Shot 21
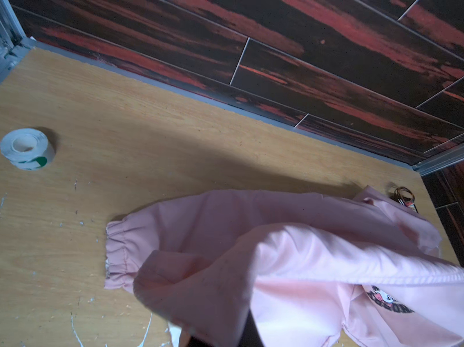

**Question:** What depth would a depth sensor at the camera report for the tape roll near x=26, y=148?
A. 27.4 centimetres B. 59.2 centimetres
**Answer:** A. 27.4 centimetres

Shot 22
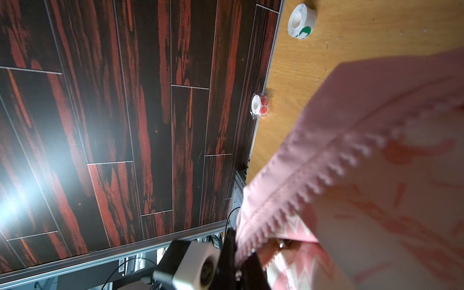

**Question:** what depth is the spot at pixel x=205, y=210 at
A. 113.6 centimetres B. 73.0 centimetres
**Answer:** B. 73.0 centimetres

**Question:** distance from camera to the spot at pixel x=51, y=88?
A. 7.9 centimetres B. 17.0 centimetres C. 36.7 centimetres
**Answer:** C. 36.7 centimetres

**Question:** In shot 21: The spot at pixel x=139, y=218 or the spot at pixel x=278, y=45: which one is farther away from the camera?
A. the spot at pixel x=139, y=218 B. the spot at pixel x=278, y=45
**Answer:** B. the spot at pixel x=278, y=45

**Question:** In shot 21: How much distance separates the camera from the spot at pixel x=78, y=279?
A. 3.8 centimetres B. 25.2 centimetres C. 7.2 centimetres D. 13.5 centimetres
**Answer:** B. 25.2 centimetres

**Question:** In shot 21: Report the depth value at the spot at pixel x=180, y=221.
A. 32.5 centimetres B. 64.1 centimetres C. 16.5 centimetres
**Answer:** A. 32.5 centimetres

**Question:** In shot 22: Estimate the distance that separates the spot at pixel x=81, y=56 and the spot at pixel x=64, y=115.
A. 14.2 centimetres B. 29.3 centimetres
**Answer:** A. 14.2 centimetres

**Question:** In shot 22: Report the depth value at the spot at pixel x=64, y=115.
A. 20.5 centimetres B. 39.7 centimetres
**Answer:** B. 39.7 centimetres

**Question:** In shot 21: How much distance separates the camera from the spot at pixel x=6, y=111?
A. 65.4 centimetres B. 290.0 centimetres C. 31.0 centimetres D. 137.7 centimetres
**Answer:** C. 31.0 centimetres

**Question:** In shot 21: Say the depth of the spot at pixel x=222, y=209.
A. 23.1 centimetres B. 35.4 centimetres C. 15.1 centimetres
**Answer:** B. 35.4 centimetres

